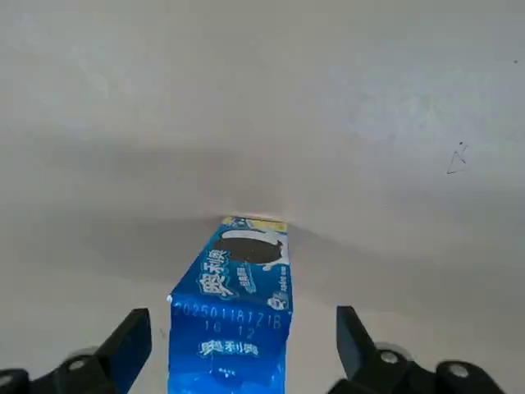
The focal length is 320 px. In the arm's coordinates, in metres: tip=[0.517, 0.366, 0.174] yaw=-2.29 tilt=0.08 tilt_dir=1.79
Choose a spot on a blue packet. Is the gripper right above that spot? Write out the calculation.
Blue packet: at (233, 312)
Where the gripper would land: (246, 306)
Offset right in the image ≈ -0.006 m
Offset up in the image ≈ 0.000 m
Image right, in the arm's axes = (cos(yaw), sin(yaw)) = (cos(-2.29), sin(-2.29)) = (-0.659, -0.752)
Image up, in the arm's axes = (-sin(yaw), cos(yaw)) = (0.752, -0.659)
Move = offset right × image right + offset up × image up = -0.006 × (-0.659, -0.752) + 0.000 × (0.752, -0.659) = (0.004, 0.005) m
New position = tip + move = (0.517, 0.366) + (0.004, 0.005) = (0.521, 0.371) m
Length of the move = √(0.004² + 0.005²) = 0.006 m
Lined up (within 0.02 m)? 0.006 < 0.02, so yes
